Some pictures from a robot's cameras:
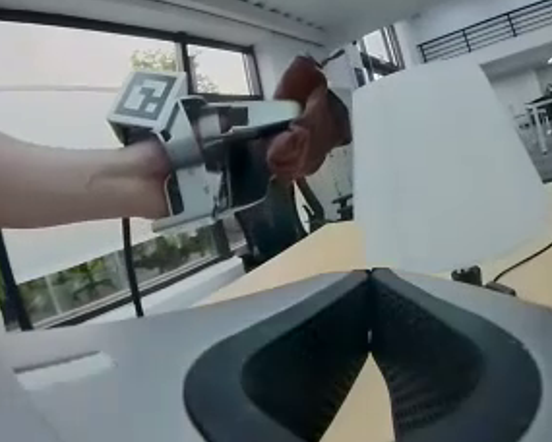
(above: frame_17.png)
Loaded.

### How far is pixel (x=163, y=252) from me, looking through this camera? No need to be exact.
2637 mm

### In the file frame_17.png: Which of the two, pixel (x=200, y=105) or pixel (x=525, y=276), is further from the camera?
pixel (x=525, y=276)

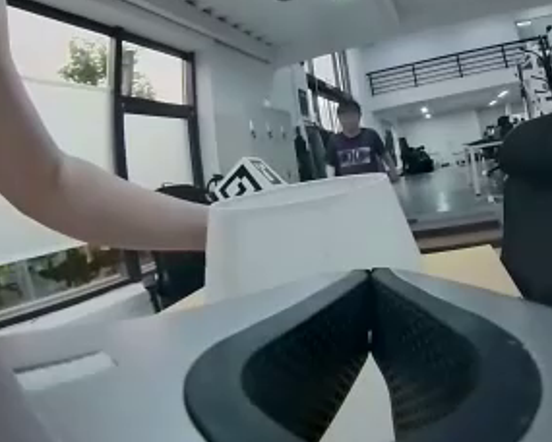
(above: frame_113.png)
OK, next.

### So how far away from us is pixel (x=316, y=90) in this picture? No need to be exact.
4383 mm

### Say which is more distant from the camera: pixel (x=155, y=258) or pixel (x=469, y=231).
pixel (x=469, y=231)

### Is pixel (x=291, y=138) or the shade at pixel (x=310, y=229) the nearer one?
the shade at pixel (x=310, y=229)

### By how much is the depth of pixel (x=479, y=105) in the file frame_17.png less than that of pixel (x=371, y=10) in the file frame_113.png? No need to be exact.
2539 mm

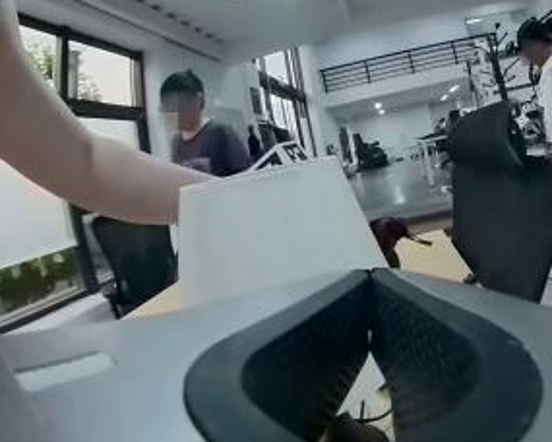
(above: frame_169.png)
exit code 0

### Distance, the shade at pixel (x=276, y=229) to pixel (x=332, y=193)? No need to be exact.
51 mm

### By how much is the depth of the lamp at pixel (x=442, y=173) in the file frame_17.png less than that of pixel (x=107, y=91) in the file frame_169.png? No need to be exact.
2515 mm

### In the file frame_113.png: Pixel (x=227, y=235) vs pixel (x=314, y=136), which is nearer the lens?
pixel (x=227, y=235)

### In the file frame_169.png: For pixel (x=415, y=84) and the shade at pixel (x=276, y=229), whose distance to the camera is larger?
pixel (x=415, y=84)

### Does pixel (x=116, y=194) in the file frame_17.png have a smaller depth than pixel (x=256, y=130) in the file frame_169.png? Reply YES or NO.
YES

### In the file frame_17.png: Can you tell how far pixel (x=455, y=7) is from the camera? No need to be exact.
3488 mm

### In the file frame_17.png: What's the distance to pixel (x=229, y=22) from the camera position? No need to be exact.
2647 mm

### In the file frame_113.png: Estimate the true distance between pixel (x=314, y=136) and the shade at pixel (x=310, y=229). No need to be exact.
4106 mm

